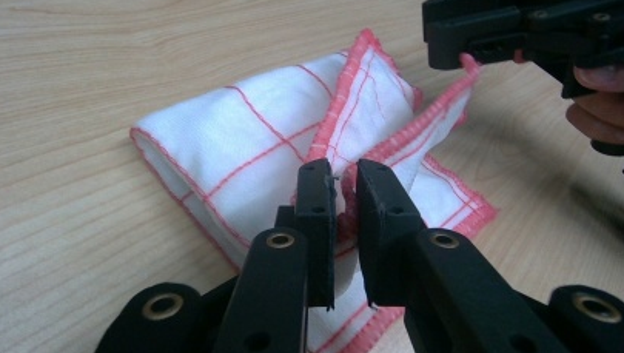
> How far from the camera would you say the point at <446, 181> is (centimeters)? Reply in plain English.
The camera is 19.5 centimeters from the point at <446, 181>.
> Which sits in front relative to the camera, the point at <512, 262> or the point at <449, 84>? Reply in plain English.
That would be the point at <512, 262>.
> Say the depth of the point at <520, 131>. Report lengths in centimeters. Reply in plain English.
About 26.7 centimeters.
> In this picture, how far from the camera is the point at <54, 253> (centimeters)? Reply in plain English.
That's 11.6 centimeters.
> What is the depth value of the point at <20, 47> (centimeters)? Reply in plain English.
The point at <20, 47> sits about 16.3 centimeters away.
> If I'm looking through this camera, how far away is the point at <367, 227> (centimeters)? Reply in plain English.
8.7 centimeters from the camera.
